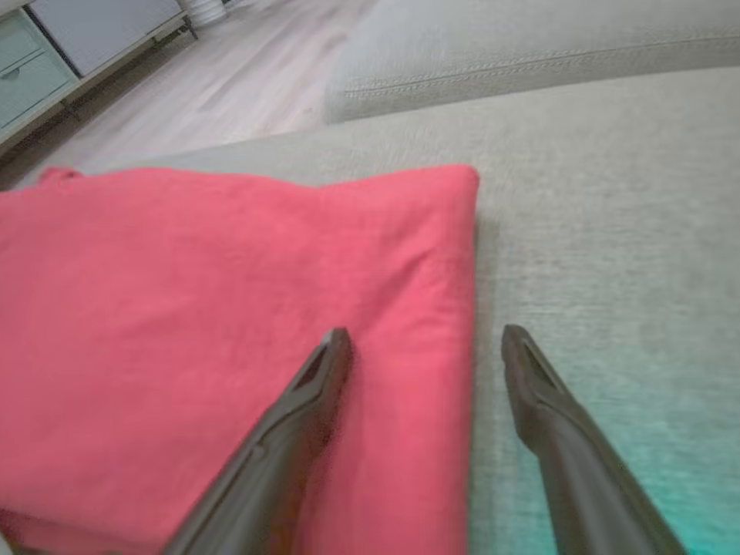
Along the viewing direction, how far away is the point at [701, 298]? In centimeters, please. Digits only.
9.5
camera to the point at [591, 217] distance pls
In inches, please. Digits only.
5.1
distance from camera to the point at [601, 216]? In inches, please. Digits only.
5.0
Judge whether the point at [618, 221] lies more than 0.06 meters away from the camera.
yep
